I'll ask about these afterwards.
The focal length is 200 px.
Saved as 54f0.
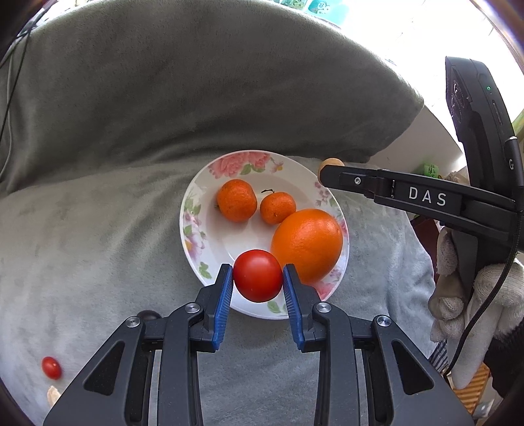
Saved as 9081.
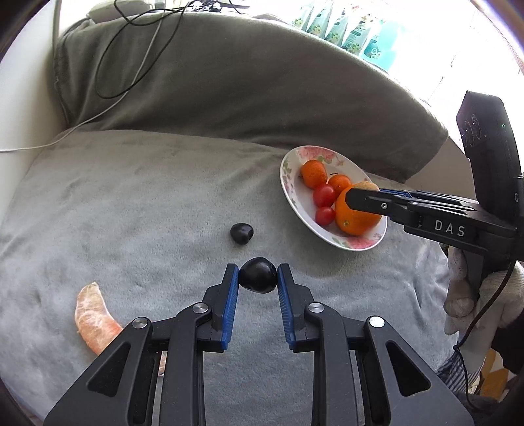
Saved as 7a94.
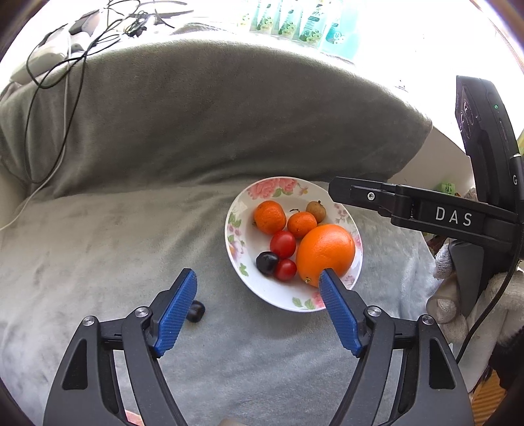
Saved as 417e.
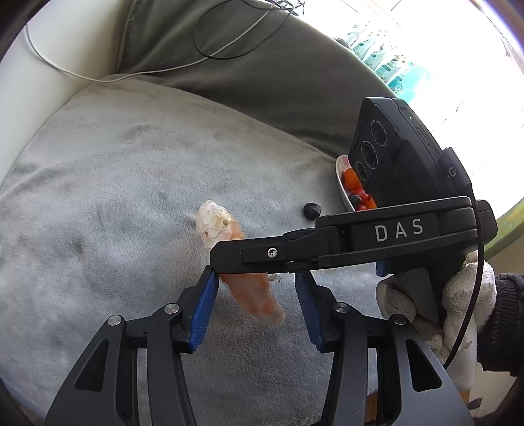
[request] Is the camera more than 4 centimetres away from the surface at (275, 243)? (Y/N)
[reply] Y
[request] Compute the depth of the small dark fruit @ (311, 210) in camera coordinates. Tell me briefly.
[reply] Approximately 24.5 centimetres.
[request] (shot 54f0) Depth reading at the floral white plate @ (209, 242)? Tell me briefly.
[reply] Around 17.5 centimetres.
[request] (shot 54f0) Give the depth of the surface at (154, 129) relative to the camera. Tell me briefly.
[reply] 19.6 centimetres from the camera.
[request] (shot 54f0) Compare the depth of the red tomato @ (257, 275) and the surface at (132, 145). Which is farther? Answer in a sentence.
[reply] That would be the surface at (132, 145).
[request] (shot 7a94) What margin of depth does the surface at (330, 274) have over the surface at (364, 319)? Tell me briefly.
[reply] Around 3.9 centimetres, I think.
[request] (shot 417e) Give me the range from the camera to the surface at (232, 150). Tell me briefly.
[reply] About 24.7 centimetres from the camera.
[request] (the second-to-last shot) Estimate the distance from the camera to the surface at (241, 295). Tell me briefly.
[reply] 20.9 centimetres.
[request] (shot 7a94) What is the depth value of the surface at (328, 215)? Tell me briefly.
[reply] Roughly 27.5 centimetres from the viewpoint.
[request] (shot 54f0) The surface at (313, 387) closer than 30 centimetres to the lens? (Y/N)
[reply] Y
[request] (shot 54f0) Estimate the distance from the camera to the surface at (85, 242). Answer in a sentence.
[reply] I'd say 14.4 centimetres.
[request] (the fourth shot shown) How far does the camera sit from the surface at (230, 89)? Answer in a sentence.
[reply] It's about 29.0 centimetres away.
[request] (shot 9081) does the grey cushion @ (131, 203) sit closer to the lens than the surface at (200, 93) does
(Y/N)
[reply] Y
